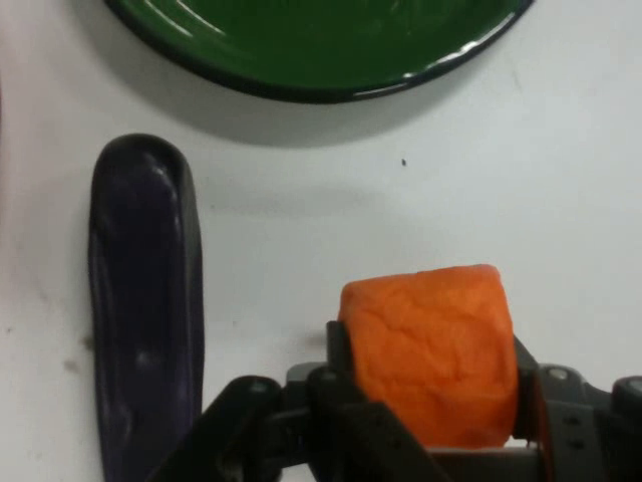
Q: What's the distance to pixel (625, 197) from the camera position?
A: 27.8 cm
Q: What's the depth to pixel (611, 199)?
A: 27.8 cm
Q: From where this photo was taken, how far away is pixel (453, 205)?
A: 27.3 cm
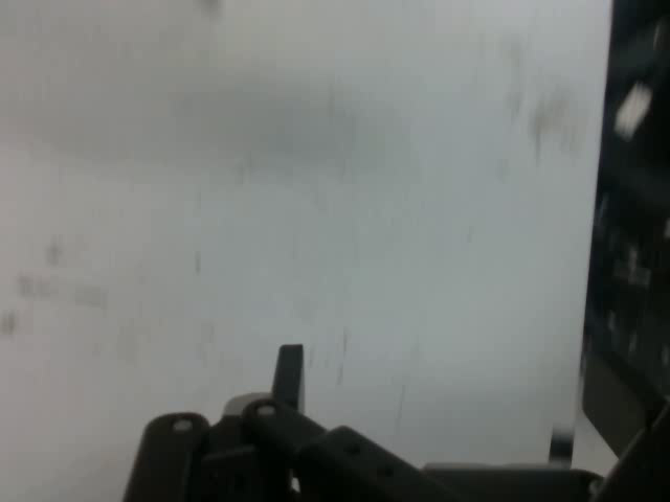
Q: What's the distance to pixel (225, 331) from the camera position?
A: 36.8 cm
Q: What's the depth to pixel (542, 44)?
A: 38.2 cm
Q: From where this photo was taken, how far away is pixel (288, 60)?
A: 36.6 cm
